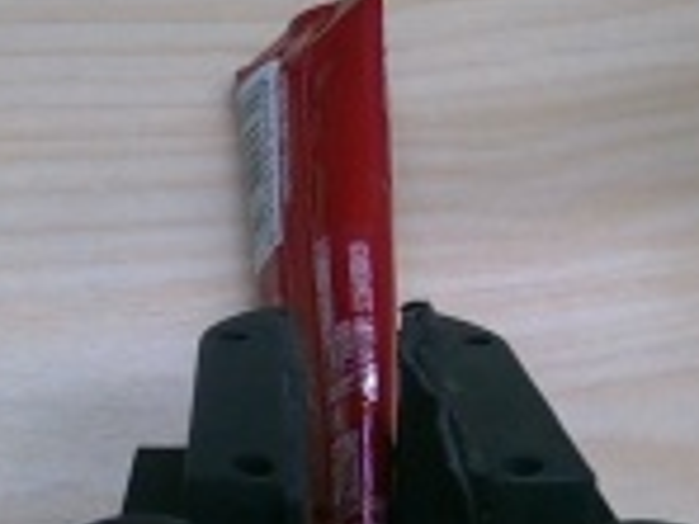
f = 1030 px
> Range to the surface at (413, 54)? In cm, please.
17.5
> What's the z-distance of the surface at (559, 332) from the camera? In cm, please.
14.8
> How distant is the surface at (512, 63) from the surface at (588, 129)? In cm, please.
1.7
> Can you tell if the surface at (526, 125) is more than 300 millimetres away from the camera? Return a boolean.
False
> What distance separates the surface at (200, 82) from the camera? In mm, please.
160
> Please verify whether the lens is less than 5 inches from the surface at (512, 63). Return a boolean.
False
